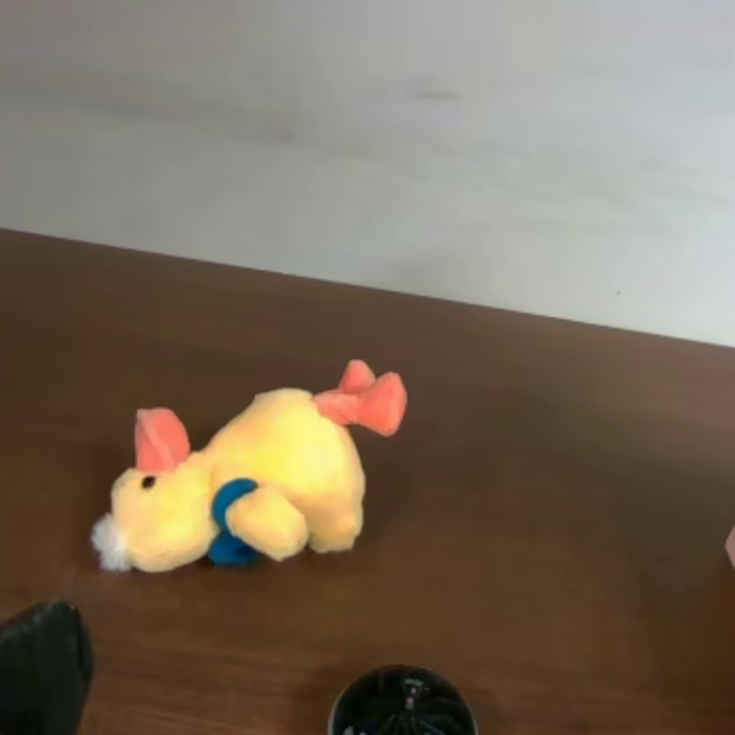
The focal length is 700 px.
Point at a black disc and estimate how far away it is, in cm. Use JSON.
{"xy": [403, 727], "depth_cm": 23.7}
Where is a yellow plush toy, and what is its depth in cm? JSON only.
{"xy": [245, 500], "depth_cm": 29.9}
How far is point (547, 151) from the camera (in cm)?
54.9
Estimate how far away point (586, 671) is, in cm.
29.8
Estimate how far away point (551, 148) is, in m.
0.548
